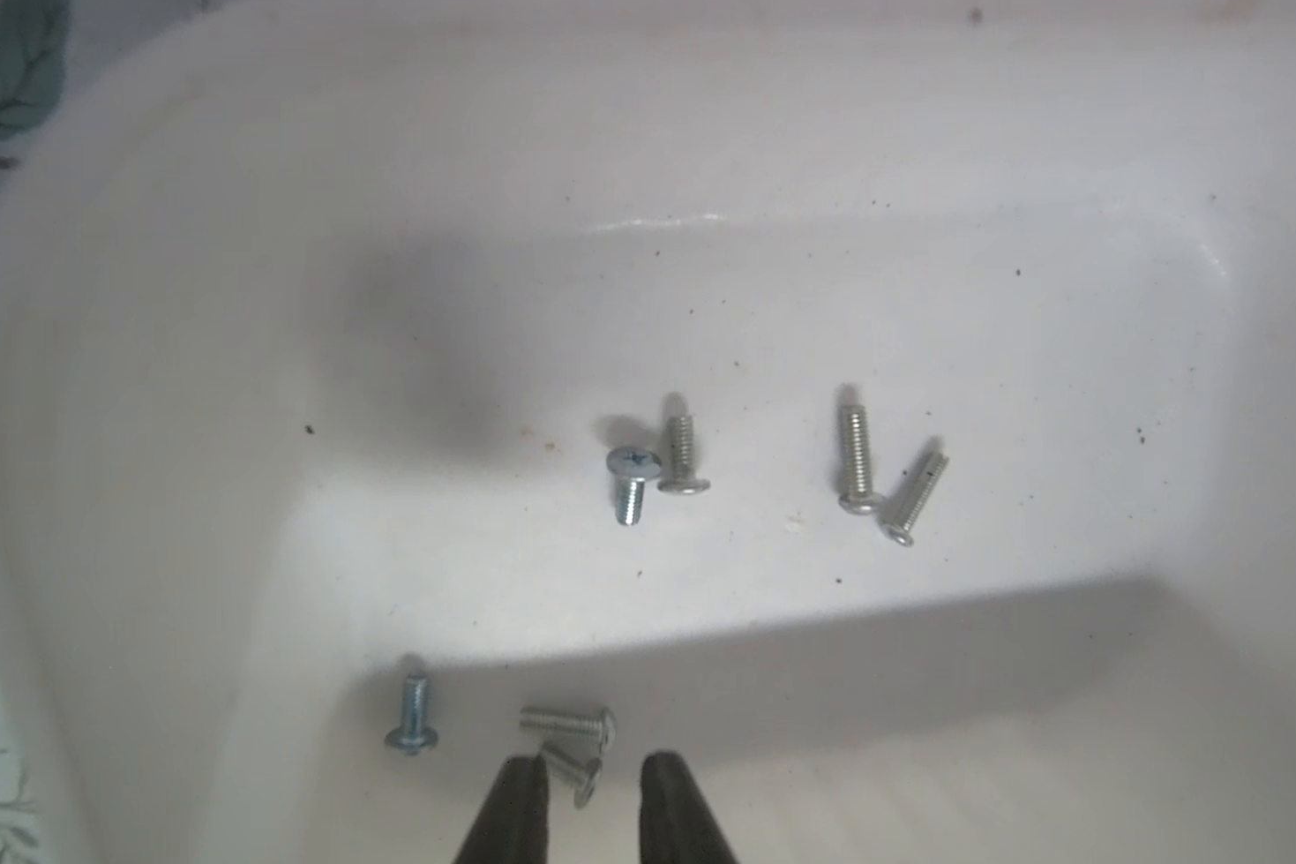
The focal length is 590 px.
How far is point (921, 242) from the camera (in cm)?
12.0
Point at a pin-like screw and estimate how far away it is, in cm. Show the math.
Position in the image: (902, 518)
Opposite edges: (893, 539), (931, 451)
Span in pixels = sqrt((931 - 893)^2 + (539 - 451)^2) = 96 px
True span: about 2.1 cm
Distance from the camera = focal length * true span / span in pixels = 590 * 2.1 / 96 = 12.9 cm
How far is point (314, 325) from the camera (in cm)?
11.2
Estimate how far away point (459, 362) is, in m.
0.116
